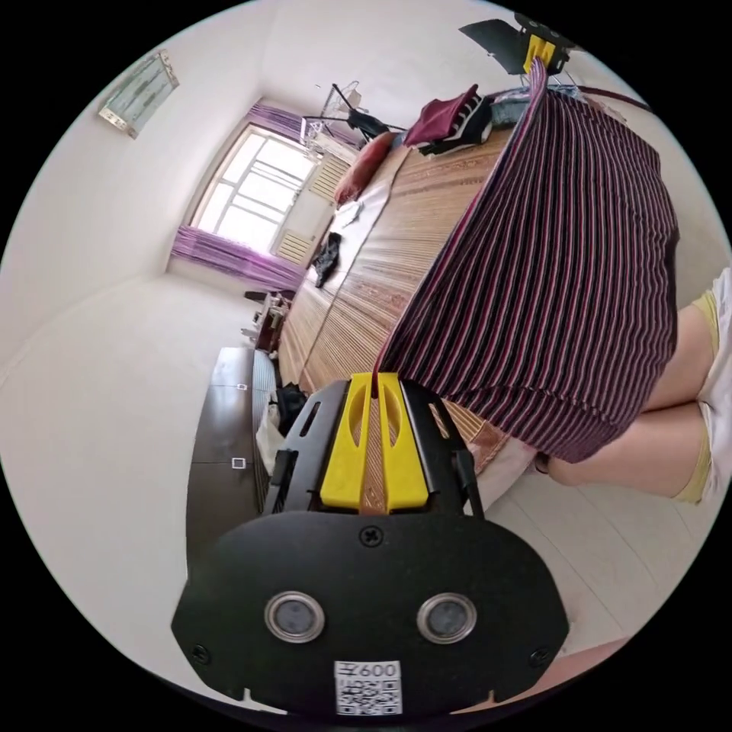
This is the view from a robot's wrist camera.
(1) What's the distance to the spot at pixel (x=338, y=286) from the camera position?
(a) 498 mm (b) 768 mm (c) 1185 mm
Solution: c
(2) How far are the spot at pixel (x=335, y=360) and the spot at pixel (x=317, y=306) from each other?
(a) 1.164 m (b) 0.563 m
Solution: b
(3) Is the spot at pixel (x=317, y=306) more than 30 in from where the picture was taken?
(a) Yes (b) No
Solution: a
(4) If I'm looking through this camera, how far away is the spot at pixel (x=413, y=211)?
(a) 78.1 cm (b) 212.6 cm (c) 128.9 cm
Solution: a
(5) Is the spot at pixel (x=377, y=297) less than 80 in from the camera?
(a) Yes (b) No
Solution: a
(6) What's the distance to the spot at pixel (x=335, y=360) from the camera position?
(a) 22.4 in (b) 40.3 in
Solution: b
